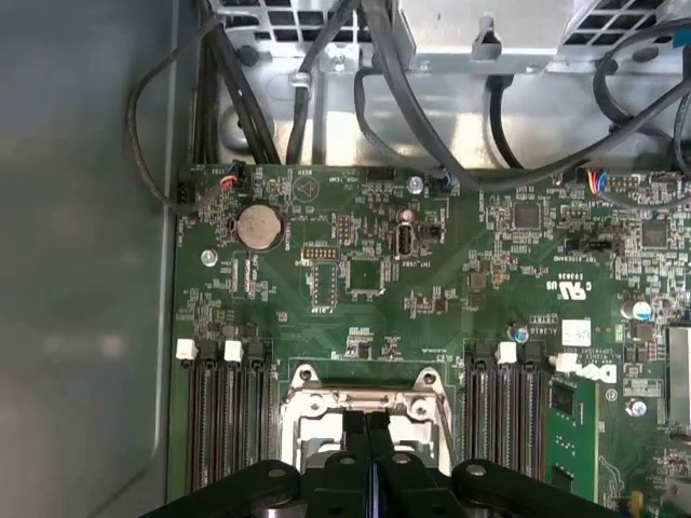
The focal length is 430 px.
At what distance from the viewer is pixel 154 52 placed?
179 millimetres

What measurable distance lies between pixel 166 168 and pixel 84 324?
0.274ft

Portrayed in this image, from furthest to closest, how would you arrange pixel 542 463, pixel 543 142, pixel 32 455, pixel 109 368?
pixel 543 142
pixel 542 463
pixel 109 368
pixel 32 455

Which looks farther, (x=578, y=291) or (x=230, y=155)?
(x=230, y=155)

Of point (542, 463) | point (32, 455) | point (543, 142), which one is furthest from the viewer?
point (543, 142)

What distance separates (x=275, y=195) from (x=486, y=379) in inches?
4.98

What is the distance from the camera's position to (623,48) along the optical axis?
0.191m

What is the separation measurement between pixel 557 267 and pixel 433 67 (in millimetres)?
115

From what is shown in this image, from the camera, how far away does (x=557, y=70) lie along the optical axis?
216 mm

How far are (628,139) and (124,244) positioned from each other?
23.4 centimetres

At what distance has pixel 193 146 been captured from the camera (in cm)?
21.2

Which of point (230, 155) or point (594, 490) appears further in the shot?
point (230, 155)

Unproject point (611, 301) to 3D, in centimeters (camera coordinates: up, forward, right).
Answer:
(-1.7, 19.3, 12.2)

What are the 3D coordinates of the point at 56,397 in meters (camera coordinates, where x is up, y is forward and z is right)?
(-0.040, 0.125, -0.085)

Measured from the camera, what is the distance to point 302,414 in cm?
18.9

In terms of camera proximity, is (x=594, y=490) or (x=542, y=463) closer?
(x=594, y=490)

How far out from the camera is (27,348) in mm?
113

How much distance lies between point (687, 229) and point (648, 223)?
0.058 feet

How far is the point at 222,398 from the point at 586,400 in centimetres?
15.0

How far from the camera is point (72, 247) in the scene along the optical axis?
0.430 feet

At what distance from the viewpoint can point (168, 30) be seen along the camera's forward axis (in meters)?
0.192

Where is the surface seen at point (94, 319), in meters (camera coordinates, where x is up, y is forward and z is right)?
(-0.019, 0.143, -0.084)

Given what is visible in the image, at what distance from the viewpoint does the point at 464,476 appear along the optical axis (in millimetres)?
106
